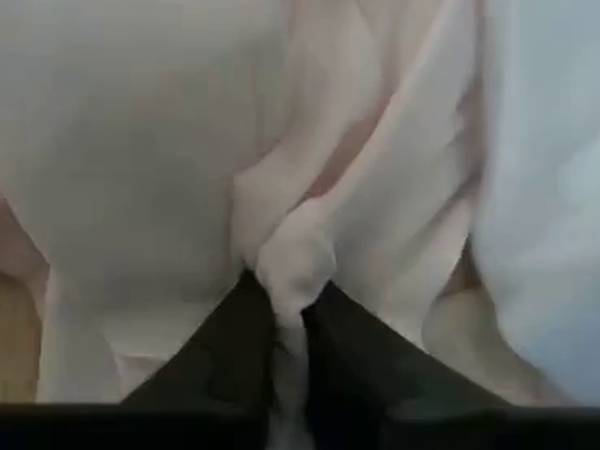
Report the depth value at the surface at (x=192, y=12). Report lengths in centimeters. approx. 9.4 cm
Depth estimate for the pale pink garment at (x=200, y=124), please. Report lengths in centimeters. approx. 10.0 cm
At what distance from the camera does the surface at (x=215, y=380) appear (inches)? approx. 2.5 in
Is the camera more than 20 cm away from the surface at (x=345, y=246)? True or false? false
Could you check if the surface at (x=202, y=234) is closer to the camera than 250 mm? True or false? true
